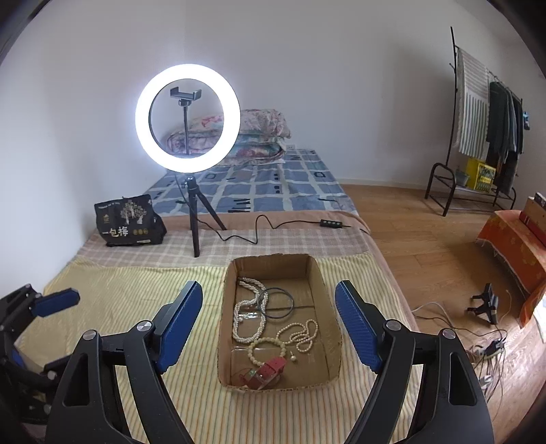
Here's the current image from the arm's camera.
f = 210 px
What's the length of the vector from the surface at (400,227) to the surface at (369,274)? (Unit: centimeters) Around 97.8 cm, point to point.
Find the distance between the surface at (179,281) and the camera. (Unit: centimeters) Roughly 44.2 cm from the viewpoint.
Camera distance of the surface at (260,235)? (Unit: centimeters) The surface at (260,235) sits about 59.1 cm away.
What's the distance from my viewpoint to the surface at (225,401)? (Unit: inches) Around 9.1 in.
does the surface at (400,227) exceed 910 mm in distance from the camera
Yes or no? yes
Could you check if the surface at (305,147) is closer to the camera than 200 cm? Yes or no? yes
